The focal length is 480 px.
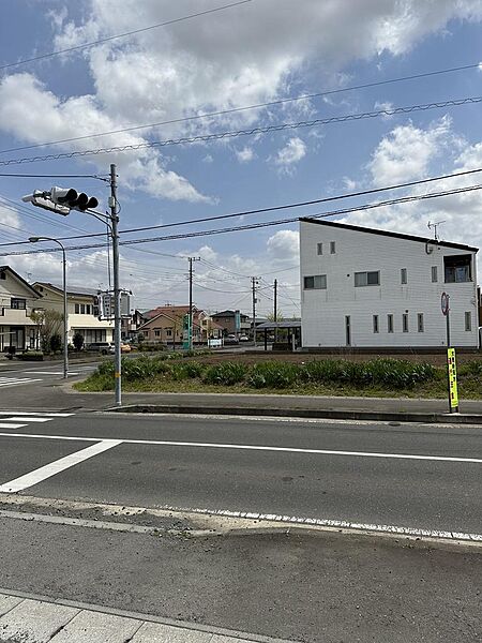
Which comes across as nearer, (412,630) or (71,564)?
(412,630)

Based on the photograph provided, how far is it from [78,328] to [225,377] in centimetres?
4792

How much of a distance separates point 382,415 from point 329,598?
778cm

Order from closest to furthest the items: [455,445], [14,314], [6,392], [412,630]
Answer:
[412,630]
[455,445]
[6,392]
[14,314]

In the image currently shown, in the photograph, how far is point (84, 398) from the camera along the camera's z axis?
50.5ft

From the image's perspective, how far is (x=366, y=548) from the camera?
13.3 feet

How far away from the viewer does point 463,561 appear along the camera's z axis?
12.4 ft

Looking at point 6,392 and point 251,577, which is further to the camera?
point 6,392

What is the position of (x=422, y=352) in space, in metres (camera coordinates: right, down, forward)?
(11.61, 1.95, 30.83)

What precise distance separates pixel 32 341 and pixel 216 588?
57375 mm

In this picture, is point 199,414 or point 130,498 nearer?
point 130,498

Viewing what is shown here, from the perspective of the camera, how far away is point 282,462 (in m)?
7.04

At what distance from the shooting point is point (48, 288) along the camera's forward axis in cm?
6047

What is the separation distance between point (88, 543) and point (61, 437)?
210 inches

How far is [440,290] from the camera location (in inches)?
1414

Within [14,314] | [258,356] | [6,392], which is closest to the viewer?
[6,392]

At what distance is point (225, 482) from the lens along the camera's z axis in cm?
612

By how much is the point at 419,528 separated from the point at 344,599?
1.63m

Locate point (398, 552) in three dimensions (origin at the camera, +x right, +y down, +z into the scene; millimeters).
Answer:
(1298, 1896, 3959)

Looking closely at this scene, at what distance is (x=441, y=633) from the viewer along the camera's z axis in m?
2.84

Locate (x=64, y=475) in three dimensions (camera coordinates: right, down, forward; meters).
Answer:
(-2.42, 2.11, 6.61)

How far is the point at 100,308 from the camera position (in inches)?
626

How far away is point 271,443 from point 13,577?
17.1ft
